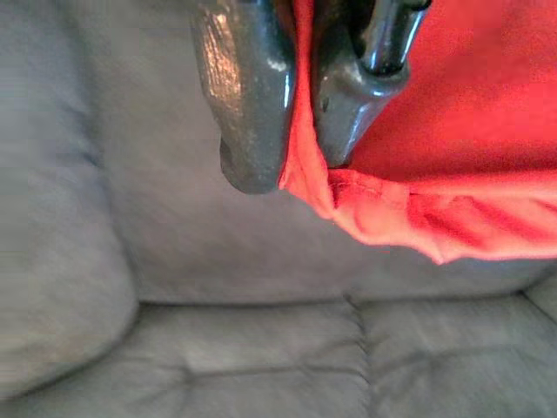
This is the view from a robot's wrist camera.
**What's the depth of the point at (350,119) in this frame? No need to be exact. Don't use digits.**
six centimetres

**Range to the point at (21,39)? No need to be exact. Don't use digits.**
twenty-eight centimetres

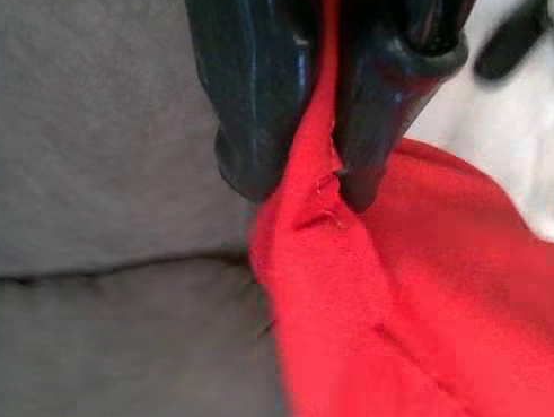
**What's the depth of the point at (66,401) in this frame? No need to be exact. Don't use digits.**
thirty-three centimetres

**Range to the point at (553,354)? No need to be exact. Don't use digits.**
nine centimetres

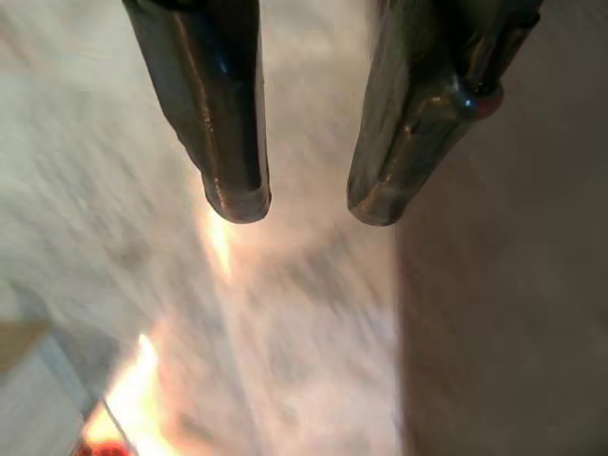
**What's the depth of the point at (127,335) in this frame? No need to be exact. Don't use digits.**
eighty-eight centimetres

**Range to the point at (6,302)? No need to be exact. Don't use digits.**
ninety centimetres

